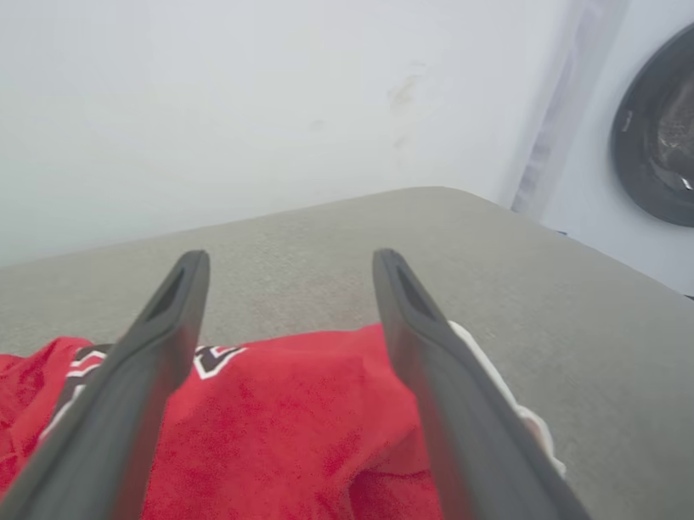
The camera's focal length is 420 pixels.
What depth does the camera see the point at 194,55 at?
0.509 m
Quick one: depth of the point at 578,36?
1.004 m
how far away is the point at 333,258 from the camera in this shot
0.416 m
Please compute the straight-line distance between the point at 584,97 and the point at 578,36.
0.148 m
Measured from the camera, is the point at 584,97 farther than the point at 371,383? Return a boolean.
true
